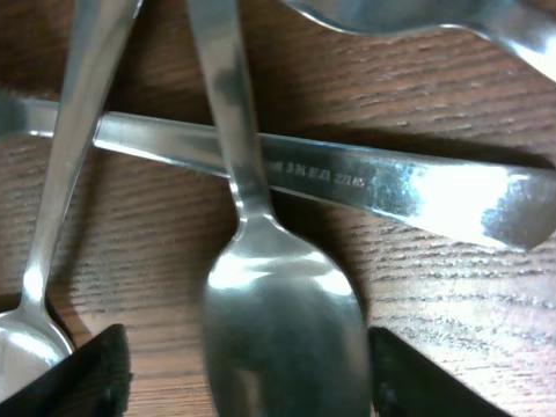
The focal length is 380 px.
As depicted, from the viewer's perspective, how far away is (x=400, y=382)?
0.244ft

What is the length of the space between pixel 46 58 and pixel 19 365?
3.45 inches

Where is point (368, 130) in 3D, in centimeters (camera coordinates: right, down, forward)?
(2.0, -1.7, 8.4)

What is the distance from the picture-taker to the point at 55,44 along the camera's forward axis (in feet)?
0.253

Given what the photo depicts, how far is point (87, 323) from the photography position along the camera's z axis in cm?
10.4

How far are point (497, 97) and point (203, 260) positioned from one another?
0.075 metres

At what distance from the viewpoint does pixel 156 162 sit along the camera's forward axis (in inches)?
3.40

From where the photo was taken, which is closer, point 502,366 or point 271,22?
point 271,22

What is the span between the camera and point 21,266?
0.319ft

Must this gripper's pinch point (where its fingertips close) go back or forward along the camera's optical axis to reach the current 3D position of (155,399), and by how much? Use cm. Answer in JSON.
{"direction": "forward", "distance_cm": 1.9}

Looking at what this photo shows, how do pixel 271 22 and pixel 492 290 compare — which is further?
pixel 492 290

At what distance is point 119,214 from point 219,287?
31 millimetres

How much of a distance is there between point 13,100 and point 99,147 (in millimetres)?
22

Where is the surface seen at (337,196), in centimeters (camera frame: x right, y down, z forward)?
(1.3, -0.3, 8.7)

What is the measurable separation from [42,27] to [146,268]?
61 millimetres

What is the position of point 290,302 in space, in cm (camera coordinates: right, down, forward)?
(0.3, 2.2, 8.8)

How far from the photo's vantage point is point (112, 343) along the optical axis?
7.9cm

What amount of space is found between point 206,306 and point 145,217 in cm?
2.7

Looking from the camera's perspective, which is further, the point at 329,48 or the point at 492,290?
the point at 492,290

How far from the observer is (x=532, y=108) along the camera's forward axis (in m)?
0.082

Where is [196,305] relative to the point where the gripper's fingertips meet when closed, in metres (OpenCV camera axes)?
(-0.014, -0.008, 0.006)

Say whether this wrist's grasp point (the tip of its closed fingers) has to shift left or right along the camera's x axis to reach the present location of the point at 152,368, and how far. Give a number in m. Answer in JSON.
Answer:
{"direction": "left", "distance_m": 0.029}

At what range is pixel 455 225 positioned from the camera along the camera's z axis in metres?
0.089

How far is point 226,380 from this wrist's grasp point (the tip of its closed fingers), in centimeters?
1.1

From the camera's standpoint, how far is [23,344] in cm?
10.3
